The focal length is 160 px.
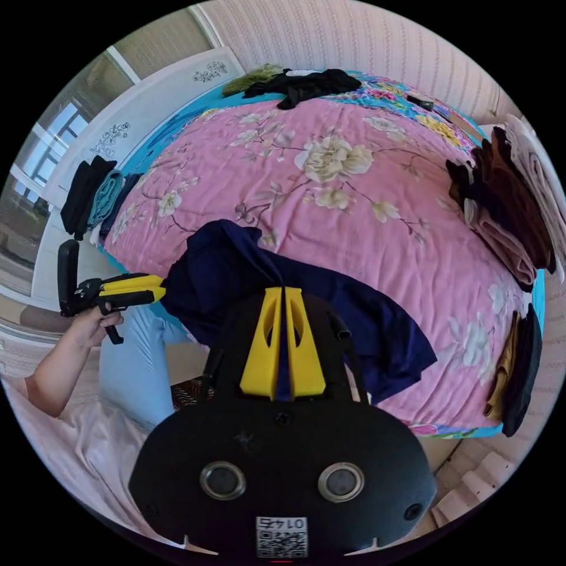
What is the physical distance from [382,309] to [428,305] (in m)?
0.086

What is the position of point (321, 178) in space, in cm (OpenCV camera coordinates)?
(6.9, -20.6, 26.5)

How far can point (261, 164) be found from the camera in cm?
30.5

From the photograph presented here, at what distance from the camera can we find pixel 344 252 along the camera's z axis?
0.223 m

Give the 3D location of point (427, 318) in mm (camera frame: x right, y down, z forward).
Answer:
(205, 43, 180)

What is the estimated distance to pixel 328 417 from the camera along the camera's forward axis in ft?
0.142

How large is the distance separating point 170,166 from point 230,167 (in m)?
0.279

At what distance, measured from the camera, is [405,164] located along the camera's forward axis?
0.237 m

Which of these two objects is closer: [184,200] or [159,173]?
[184,200]

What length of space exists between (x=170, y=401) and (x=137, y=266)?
0.343m

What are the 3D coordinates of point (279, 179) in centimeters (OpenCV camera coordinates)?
(-1.0, -21.4, 28.4)

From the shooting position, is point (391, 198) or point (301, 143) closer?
point (391, 198)

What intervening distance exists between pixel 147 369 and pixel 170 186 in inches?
18.51

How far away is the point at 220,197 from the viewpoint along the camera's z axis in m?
0.295

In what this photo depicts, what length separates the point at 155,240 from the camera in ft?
1.015

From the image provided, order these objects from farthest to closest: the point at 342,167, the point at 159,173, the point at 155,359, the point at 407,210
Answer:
the point at 159,173, the point at 155,359, the point at 342,167, the point at 407,210

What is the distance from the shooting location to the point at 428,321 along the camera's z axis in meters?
0.179

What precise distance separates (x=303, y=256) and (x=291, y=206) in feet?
0.315

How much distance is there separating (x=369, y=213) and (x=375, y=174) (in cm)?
11.1

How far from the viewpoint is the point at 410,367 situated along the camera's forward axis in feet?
0.535

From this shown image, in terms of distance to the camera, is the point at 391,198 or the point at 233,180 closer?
the point at 391,198

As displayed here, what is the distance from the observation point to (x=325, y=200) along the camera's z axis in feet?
0.820

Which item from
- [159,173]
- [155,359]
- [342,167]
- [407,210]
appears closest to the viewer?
[407,210]
